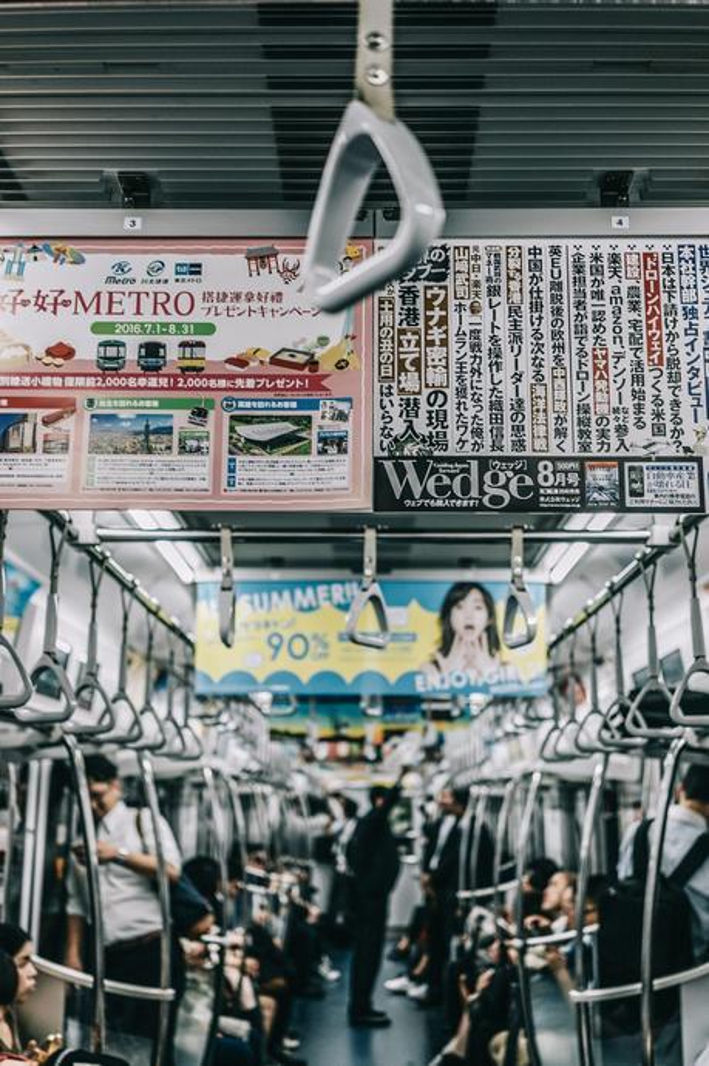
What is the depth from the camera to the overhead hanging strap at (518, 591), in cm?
358.6
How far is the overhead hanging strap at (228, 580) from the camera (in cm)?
380.9
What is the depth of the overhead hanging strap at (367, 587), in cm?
364.1
